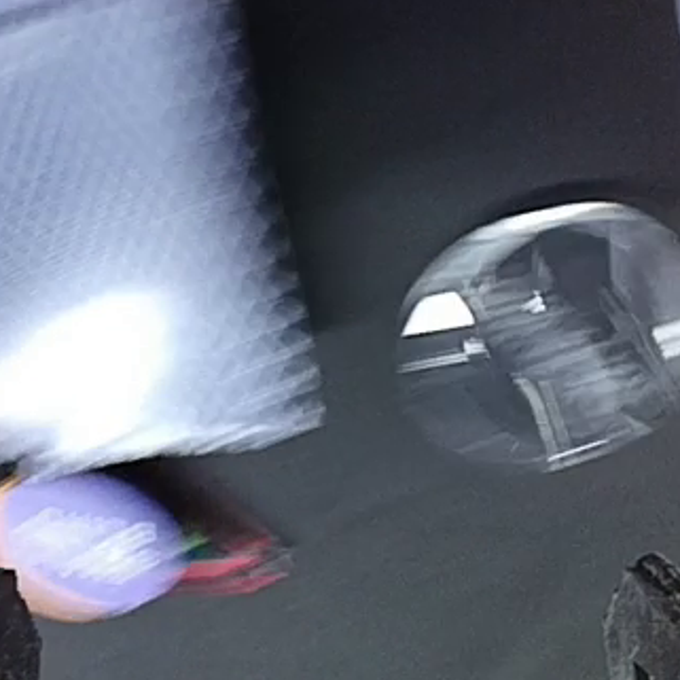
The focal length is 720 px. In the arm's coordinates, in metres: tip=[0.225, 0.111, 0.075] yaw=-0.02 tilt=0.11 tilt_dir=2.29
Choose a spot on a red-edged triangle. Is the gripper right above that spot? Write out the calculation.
Red-edged triangle: at (236, 553)
Going straight down, the gripper lands at: (341, 371)
Gap right in the picture ≈ -0.028 m
Gap up in the picture ≈ -0.058 m
Picture right, in the arm's axes = (cos(yaw), sin(yaw)) = (cos(-0.02), sin(-0.02)) = (1.000, -0.020)
Picture up, in the arm's axes = (-sin(yaw), cos(yaw)) = (0.020, 1.000)
Move = gap right · picture right + gap up · picture up = -0.028 · (1.000, -0.020) + (-0.058) · (0.020, 1.000) = (-0.029, -0.057) m
Target = tip + move = (0.225, 0.111) + (-0.029, -0.057) = (0.196, 0.054) m
Distance to move = √((-0.029)² + (-0.057)²) = 0.064 m
Lined up (within 0.02 m)? 0.064 ≥ 0.02, so no
